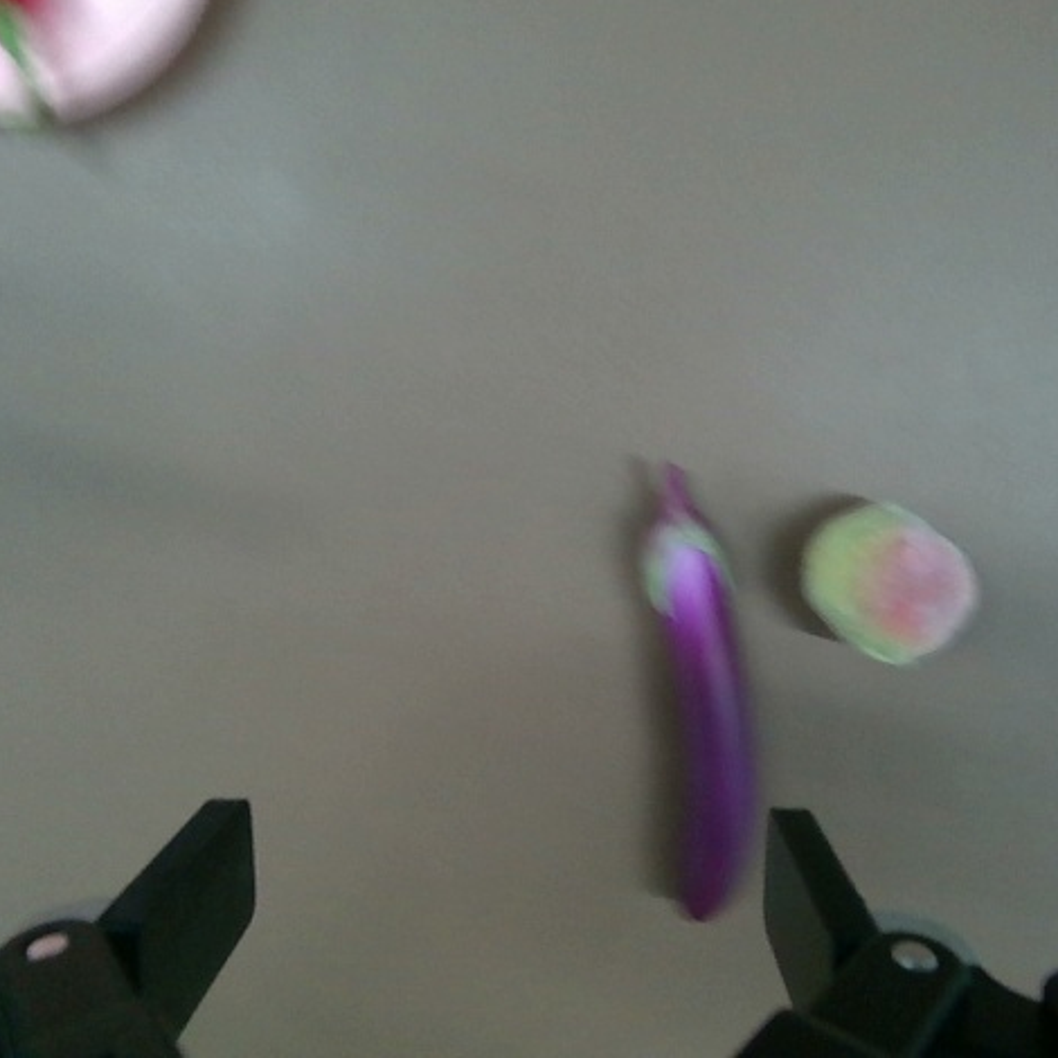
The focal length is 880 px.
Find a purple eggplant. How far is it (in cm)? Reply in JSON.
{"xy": [685, 575], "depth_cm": 41.9}
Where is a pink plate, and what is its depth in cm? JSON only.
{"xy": [104, 34], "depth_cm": 38.4}
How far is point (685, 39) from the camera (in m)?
0.404
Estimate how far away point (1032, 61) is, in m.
0.412
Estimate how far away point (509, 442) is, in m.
0.440
